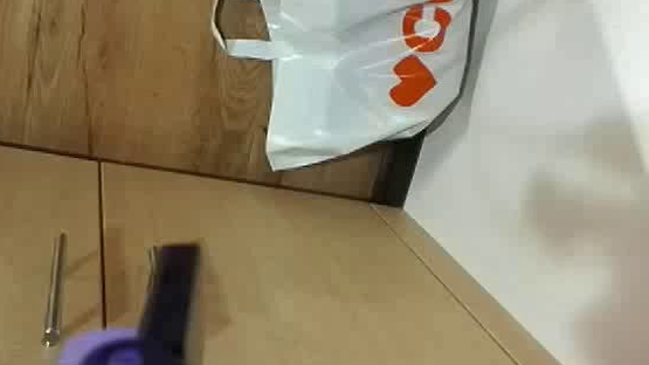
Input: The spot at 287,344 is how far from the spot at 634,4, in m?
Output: 0.509 m
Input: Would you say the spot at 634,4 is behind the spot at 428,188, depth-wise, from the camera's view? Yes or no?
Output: No
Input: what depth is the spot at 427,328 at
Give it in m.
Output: 0.917 m
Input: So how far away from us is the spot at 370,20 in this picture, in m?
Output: 1.179 m
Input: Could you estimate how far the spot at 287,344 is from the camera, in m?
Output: 0.789 m
